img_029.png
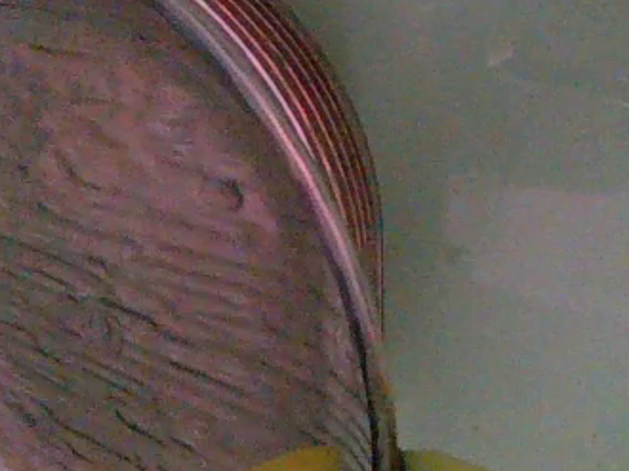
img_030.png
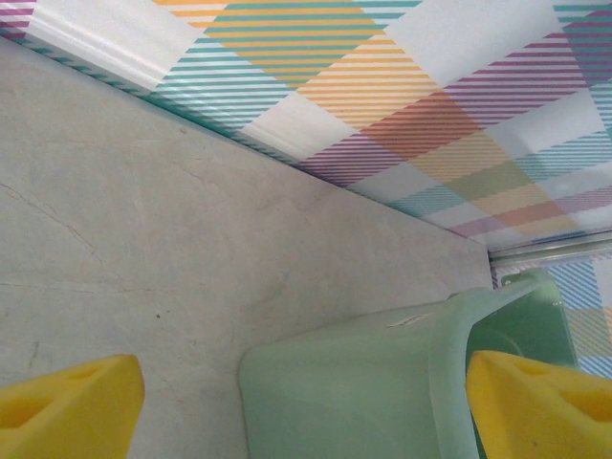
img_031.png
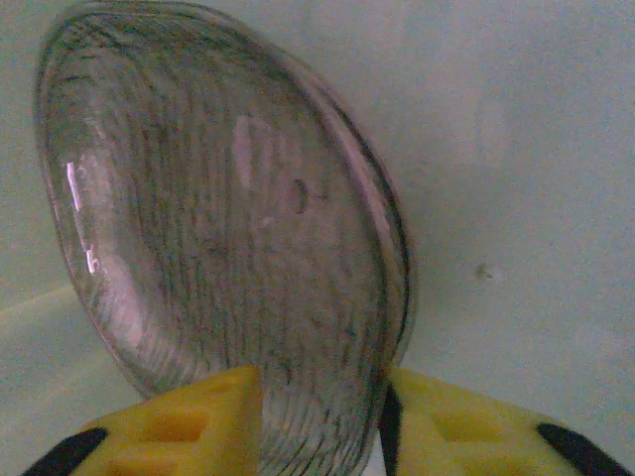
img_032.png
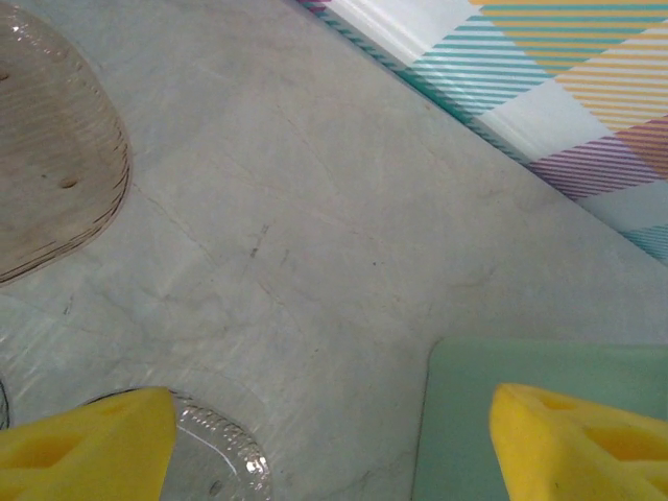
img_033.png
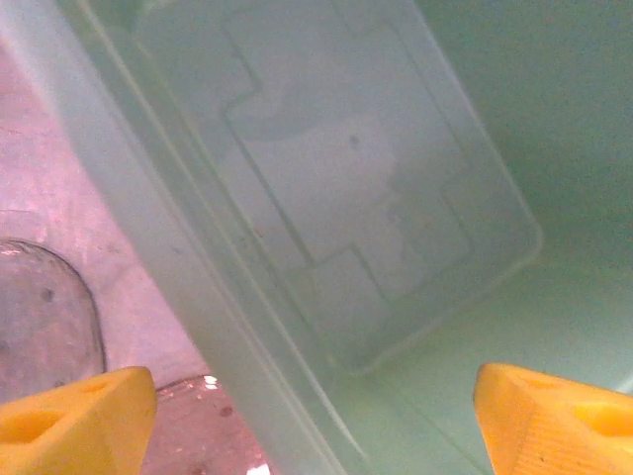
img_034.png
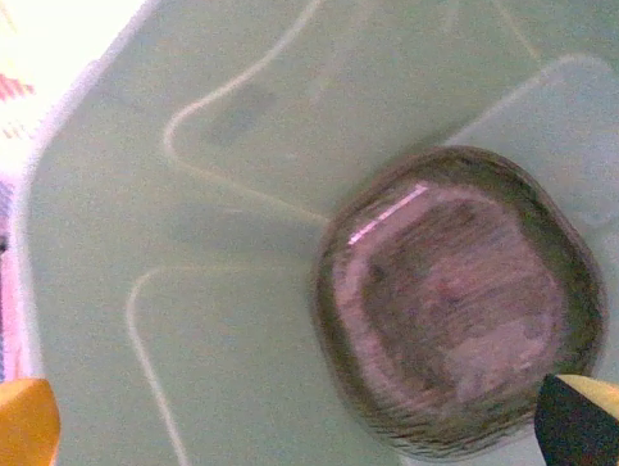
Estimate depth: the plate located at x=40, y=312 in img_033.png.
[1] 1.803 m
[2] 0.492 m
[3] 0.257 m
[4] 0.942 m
[3] 0.257 m
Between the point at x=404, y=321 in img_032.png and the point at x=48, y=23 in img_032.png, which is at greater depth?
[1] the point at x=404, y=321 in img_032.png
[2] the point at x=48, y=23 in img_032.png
[1] the point at x=404, y=321 in img_032.png
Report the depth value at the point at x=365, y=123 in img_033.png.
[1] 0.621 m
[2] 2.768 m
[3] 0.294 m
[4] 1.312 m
[3] 0.294 m
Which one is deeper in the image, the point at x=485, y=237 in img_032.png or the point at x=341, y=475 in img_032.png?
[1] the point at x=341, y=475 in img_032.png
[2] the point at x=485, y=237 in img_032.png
[2] the point at x=485, y=237 in img_032.png
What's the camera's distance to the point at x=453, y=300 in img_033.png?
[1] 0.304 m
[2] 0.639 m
[1] 0.304 m
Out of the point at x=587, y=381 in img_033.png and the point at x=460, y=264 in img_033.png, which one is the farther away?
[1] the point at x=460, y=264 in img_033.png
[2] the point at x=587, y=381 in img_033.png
[1] the point at x=460, y=264 in img_033.png
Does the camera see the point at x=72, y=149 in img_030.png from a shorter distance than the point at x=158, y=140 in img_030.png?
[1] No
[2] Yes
[2] Yes
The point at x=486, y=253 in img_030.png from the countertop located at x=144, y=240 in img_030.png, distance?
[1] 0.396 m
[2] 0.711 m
[2] 0.711 m
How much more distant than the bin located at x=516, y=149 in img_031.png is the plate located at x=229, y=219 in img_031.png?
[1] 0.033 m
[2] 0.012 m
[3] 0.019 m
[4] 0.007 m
[1] 0.033 m
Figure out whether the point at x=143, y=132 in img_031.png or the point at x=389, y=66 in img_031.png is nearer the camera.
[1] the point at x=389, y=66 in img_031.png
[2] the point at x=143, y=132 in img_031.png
[1] the point at x=389, y=66 in img_031.png
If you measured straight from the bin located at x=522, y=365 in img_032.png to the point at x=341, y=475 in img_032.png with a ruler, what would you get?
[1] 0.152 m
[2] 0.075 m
[1] 0.152 m
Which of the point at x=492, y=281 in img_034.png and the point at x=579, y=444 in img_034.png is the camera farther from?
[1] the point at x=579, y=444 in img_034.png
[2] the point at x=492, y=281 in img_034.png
[2] the point at x=492, y=281 in img_034.png
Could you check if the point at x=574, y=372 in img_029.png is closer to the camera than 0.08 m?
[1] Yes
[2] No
[2] No
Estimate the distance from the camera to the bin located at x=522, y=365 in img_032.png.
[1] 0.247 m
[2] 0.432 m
[1] 0.247 m
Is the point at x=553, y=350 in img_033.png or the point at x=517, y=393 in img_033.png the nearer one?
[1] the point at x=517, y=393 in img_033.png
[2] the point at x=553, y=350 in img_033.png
[1] the point at x=517, y=393 in img_033.png
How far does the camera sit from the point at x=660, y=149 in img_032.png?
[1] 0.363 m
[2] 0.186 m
[1] 0.363 m
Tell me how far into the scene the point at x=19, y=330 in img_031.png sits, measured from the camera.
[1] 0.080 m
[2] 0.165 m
[2] 0.165 m
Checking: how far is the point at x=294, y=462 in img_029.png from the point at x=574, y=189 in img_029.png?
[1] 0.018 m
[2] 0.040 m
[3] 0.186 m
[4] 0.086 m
[4] 0.086 m
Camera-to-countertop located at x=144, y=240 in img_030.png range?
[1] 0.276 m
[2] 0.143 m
[1] 0.276 m
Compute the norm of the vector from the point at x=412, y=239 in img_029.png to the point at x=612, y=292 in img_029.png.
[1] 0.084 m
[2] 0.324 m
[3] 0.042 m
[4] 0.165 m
[3] 0.042 m
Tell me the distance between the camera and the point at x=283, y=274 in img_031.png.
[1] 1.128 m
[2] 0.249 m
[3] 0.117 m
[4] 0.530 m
[3] 0.117 m
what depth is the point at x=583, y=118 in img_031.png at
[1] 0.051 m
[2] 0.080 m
[2] 0.080 m
